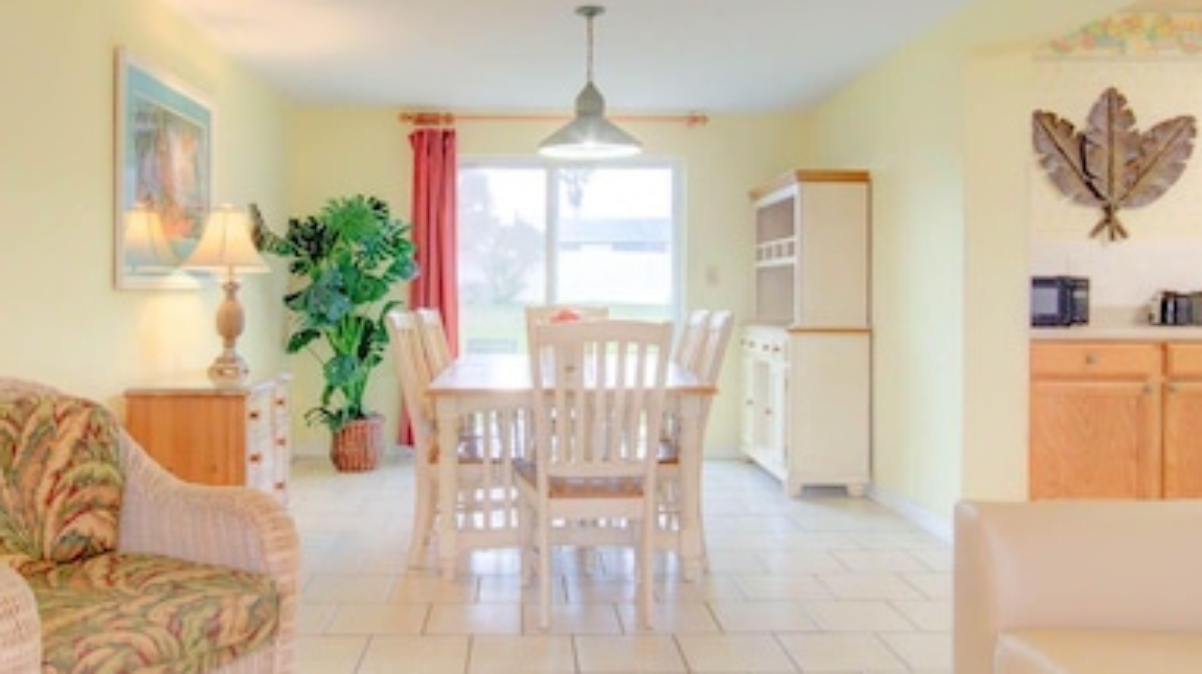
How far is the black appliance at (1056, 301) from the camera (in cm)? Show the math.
Edge pixels: (1029, 301), (1090, 301)
True size ~ 27.9 cm
Size in pixels = 1090 - 1029 = 61 px
Focal length ~ 1100 px
Depth = focal length * true size / size in pixels = 1100 * 27.9 / 61 = 503.1 cm
